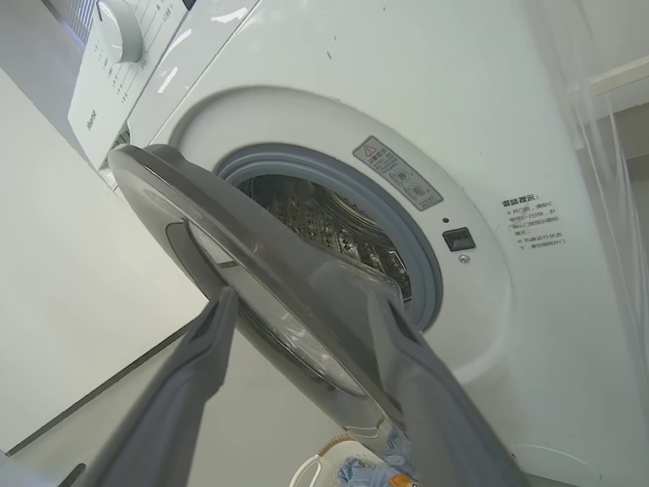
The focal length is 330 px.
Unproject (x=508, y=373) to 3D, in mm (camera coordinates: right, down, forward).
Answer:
(190, 135, 358)

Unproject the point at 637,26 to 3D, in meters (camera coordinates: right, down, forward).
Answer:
(0.669, -0.465, 0.722)

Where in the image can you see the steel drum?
(326, 224)

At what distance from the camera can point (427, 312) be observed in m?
0.38

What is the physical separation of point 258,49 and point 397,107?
10.8 cm

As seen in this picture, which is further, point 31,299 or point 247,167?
point 31,299

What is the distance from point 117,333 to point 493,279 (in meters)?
1.89

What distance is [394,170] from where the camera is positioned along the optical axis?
0.884 ft

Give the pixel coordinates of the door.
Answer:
(177, 196)

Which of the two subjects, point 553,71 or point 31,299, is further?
point 31,299

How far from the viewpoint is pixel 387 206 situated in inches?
11.73

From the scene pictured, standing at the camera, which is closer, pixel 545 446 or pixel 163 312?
pixel 545 446

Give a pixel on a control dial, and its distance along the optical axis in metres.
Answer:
(121,26), 0.272 metres

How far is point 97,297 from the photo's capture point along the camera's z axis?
155.2 centimetres

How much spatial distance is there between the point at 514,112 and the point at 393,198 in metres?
0.12

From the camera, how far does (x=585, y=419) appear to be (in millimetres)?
350

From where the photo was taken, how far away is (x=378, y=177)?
282 mm

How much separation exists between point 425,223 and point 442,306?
115mm

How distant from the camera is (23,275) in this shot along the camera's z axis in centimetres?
139.8

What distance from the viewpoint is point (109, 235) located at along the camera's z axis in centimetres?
146.8
